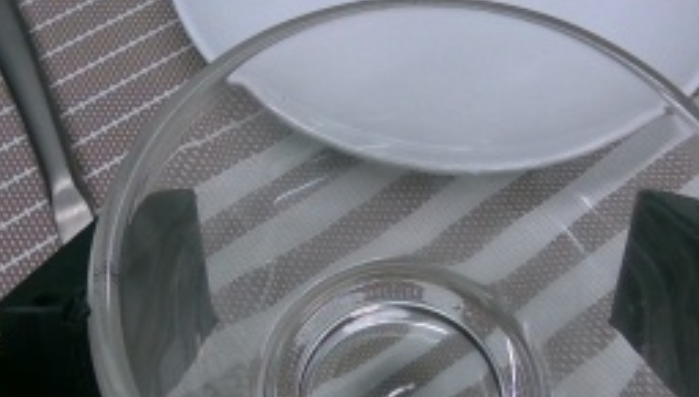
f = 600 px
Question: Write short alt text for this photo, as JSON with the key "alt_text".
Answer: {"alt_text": "Close view of a clear round glass vessel between dark gripper fingers, above a striped cloth set with a white plate and a metal utensil."}

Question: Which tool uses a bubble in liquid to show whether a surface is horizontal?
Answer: A spirit level

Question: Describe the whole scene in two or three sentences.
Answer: A clear, round glass vessel fills much of the view, with dark gripper fingers on either side of it. Behind it are a white plate and a brownish woven cloth with pale stripes. Part of a metal utensil lies on the cloth at the upper left.

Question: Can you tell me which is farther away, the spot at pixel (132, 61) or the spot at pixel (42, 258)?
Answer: spot at pixel (132, 61)

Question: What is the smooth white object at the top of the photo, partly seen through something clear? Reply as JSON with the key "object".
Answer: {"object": "plate"}

